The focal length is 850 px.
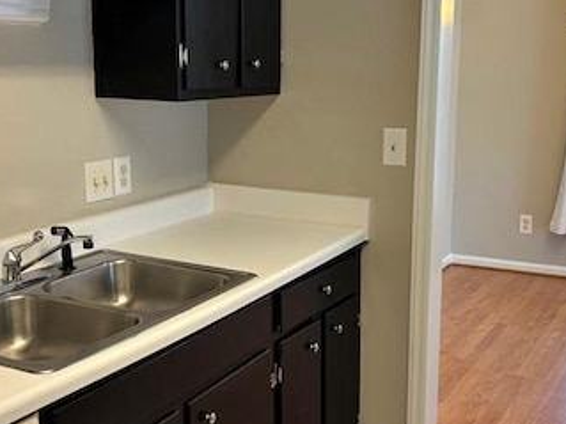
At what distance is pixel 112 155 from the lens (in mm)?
2647

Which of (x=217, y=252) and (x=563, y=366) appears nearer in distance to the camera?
(x=217, y=252)

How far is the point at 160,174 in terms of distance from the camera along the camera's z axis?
9.40 ft

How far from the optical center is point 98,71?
253 cm

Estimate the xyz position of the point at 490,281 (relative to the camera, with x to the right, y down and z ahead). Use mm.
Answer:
(1375, 459, 5648)

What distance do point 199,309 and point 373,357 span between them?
114cm

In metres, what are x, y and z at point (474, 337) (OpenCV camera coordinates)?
(1.02, 0.67, 4.54)

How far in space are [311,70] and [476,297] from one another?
2.84 metres

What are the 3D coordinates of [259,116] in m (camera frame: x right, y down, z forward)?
(-0.08, -0.34, 2.99)

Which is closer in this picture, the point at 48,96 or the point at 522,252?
the point at 48,96

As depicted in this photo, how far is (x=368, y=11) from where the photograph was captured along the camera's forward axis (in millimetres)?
2742

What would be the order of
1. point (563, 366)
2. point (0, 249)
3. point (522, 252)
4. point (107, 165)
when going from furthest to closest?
point (522, 252) > point (563, 366) > point (107, 165) > point (0, 249)

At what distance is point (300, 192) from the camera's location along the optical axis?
295 cm

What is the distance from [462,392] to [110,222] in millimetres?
1966

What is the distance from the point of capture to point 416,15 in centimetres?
266

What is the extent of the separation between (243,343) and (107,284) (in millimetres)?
468

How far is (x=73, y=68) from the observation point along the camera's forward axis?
246 cm

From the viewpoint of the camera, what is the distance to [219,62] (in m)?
2.56

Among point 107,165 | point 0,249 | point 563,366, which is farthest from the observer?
point 563,366

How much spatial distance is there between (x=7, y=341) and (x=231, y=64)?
108 centimetres

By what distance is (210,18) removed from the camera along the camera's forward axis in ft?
8.16

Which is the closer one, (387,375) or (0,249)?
(0,249)

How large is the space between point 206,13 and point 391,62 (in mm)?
635
